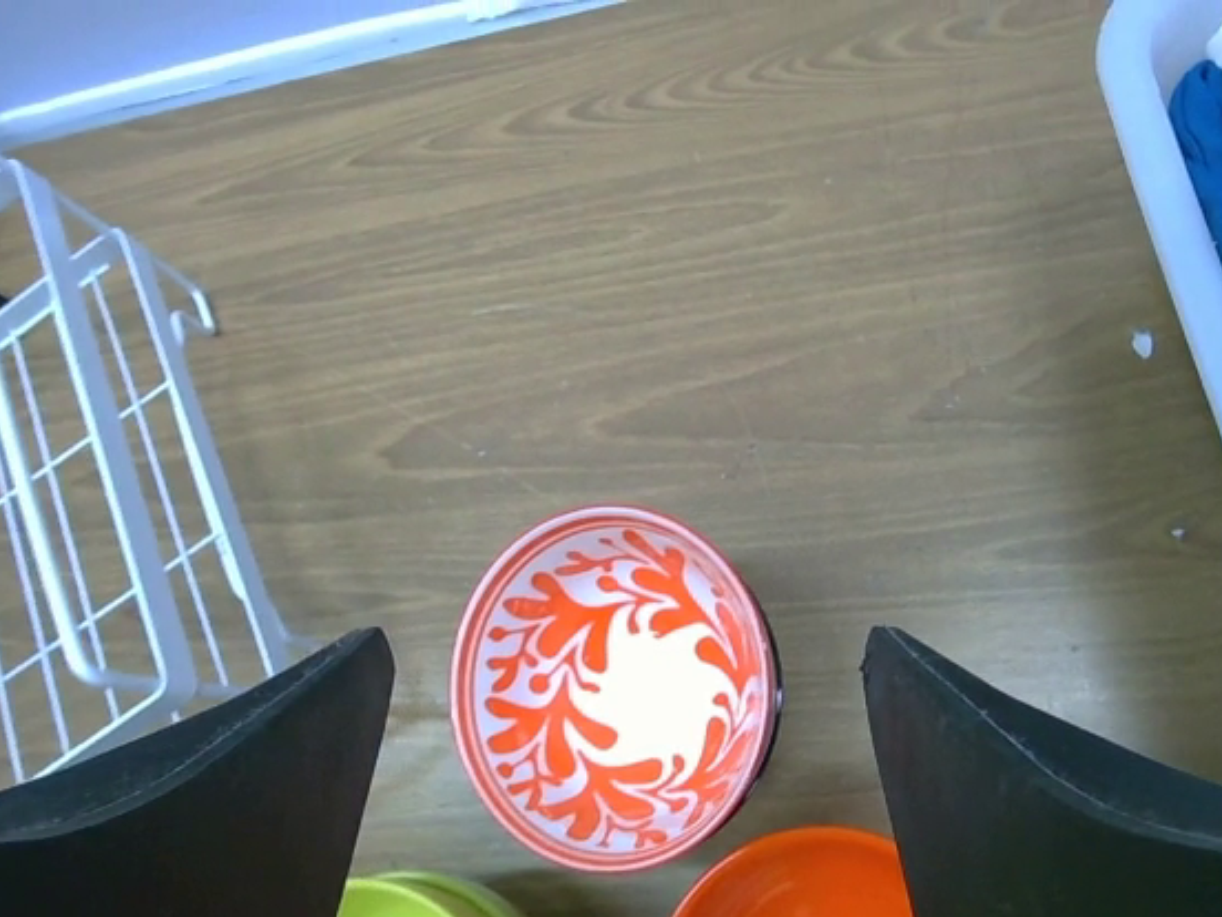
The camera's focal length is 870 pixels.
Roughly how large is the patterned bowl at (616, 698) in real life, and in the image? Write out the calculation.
True size ≈ 11.3 cm
Opposite edges: (514, 544), (708, 835)
Size in the image = √((708 − 514)² + (835 − 544)²) = 350 px
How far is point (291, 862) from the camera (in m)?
0.11
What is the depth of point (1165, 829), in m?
0.06
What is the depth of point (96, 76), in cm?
53.1
